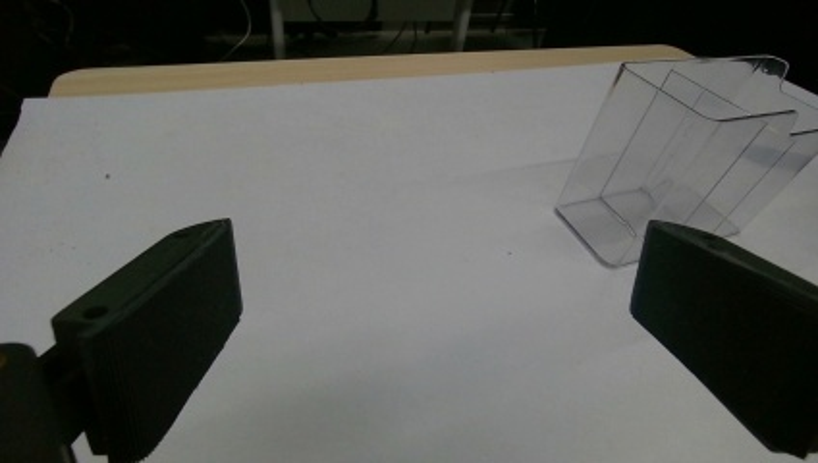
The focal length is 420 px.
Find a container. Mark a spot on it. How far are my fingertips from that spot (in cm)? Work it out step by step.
Where the fingertips would meet: at (447, 255), depth ≈ 11.2 cm
Container: at (674, 153), depth ≈ 20.1 cm
Forward = object depth − fingertip depth = 20.1 − 11.2 = 8.9 cm
Right of the fingertips ≈ 11.9 cm
Down from the fingertips ≈ -4.4 cm
Distance = √(forward² + right² + down²) = √(8.9² + 11.9² + (-4.4)²) = 15.5 cm
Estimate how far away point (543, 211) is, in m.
0.29
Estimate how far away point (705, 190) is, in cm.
22.3
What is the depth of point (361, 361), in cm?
19.1
